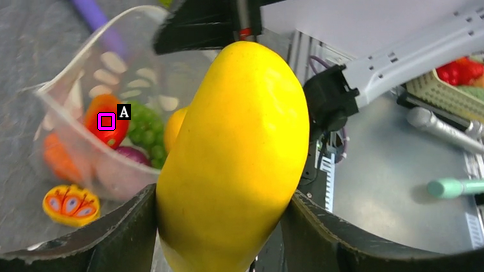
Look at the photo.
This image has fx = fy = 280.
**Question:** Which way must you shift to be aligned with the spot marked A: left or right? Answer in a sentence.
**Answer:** It's left for the spot marked A.

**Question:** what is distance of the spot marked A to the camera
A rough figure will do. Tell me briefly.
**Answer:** About 0.31 m from the camera.

